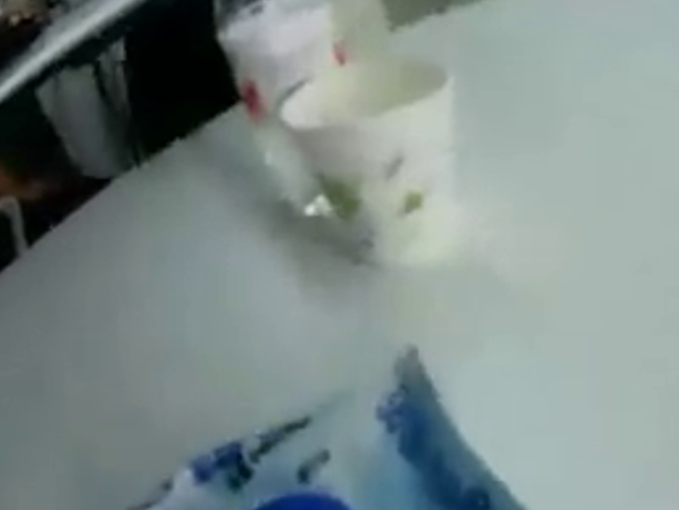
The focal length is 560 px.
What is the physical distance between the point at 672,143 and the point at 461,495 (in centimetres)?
24.0

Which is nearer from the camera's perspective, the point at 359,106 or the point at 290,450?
the point at 290,450

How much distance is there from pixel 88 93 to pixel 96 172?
0.285 m

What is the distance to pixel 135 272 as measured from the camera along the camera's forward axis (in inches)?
13.48

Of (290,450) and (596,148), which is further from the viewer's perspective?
(596,148)

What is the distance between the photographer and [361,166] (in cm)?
21.8

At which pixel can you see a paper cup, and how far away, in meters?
(382,156), 0.213 meters

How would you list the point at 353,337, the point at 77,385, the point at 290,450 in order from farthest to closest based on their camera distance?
the point at 77,385, the point at 353,337, the point at 290,450

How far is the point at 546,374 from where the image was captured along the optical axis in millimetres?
188

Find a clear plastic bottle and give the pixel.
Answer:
(264, 11)

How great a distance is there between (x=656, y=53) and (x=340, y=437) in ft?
1.220

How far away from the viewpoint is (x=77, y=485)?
0.228 metres

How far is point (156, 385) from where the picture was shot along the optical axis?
0.843 ft

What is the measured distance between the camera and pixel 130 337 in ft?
0.961

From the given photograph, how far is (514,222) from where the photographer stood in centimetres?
25.7

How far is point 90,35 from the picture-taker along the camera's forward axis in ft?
1.248

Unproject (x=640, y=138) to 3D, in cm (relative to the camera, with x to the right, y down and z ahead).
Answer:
(16.7, -7.3, 28.1)

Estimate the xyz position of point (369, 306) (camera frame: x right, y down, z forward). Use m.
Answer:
(0.013, 0.023, 0.245)

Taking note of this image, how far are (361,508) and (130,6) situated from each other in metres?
0.389
